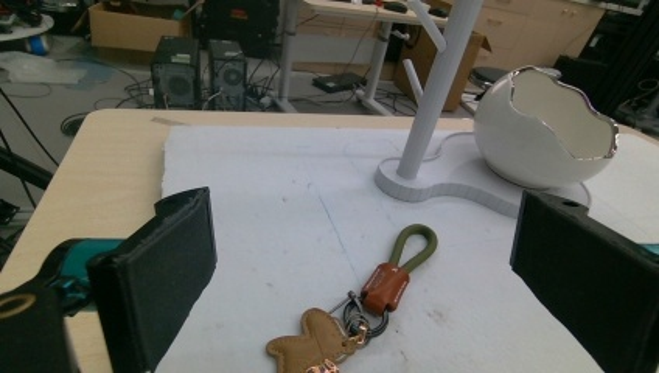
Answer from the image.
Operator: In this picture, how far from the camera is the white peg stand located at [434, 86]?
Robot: It's about 27.8 centimeters away.
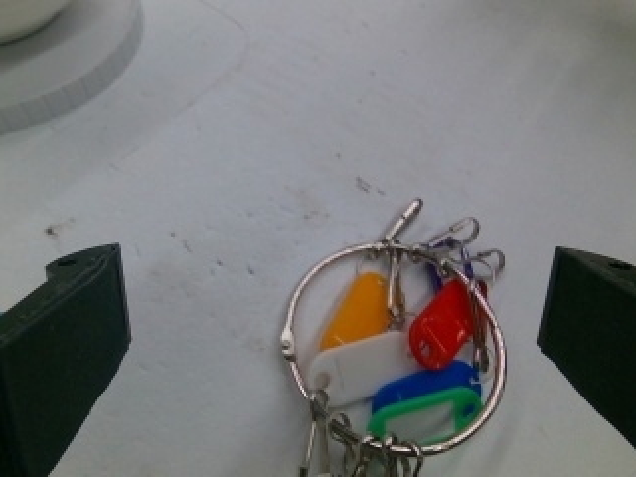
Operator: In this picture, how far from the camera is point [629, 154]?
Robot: It's about 26.8 centimeters away.
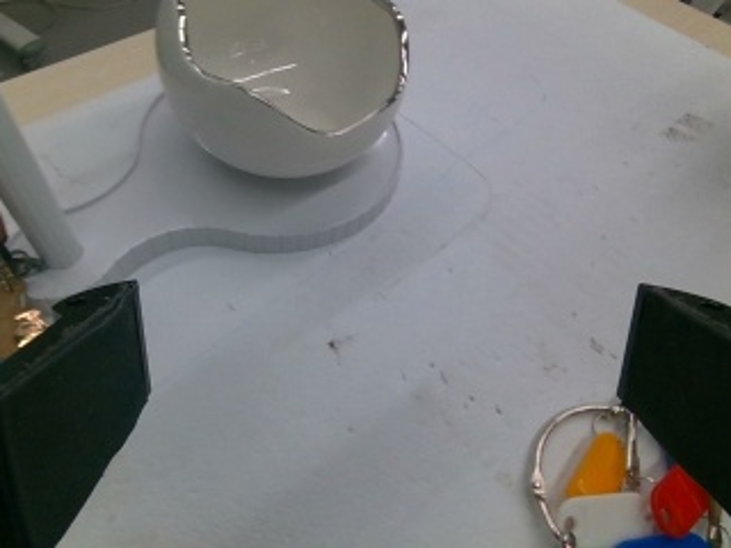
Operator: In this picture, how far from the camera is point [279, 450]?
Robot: It's about 22.2 centimeters away.
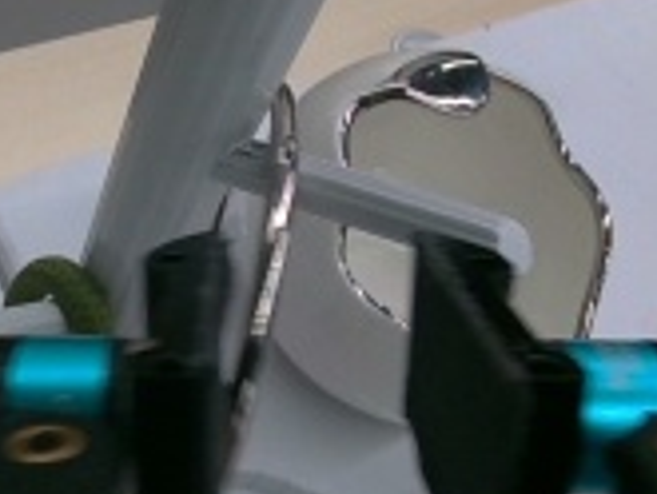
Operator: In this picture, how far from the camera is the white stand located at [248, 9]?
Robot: It's about 11.2 centimeters away.
